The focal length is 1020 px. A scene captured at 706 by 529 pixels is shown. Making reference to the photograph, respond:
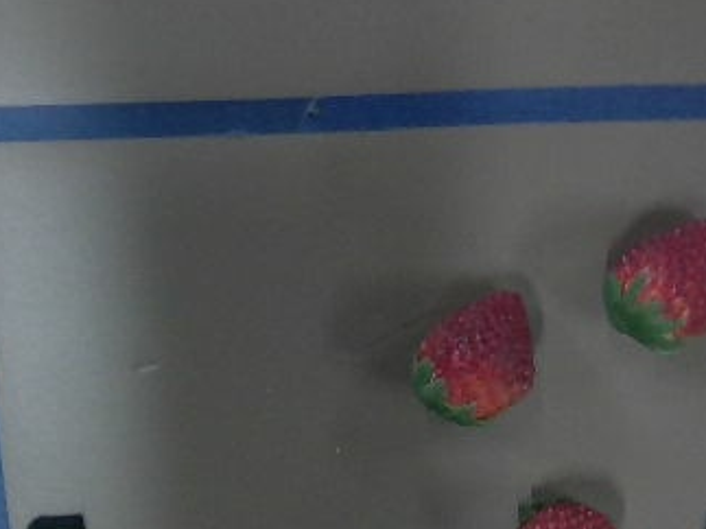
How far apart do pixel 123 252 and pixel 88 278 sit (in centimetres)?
1.3

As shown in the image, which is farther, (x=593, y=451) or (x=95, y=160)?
(x=593, y=451)

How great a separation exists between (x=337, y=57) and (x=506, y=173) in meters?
0.06

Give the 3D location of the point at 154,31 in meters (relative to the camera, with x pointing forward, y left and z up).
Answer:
(0.271, 0.053, 0.061)

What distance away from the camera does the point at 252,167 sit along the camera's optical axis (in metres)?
0.28

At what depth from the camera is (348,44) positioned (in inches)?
10.79

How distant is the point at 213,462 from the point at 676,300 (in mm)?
140

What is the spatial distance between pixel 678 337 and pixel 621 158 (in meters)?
0.05

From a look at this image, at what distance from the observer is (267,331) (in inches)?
11.59

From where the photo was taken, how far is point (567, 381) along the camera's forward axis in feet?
1.00

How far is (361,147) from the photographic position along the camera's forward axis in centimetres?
28.2

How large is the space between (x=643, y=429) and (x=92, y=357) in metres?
0.17

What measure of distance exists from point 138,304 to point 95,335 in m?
0.02

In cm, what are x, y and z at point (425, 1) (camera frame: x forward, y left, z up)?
(27.2, -1.9, 6.9)

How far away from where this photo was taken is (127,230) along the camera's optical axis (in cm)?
28.4

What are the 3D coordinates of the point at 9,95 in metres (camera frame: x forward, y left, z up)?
(0.273, 0.092, 0.045)

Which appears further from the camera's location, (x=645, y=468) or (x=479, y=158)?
(x=645, y=468)

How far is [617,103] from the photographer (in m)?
0.28

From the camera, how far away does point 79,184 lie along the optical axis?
0.28 meters

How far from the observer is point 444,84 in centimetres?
27.8

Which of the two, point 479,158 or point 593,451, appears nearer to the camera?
point 479,158
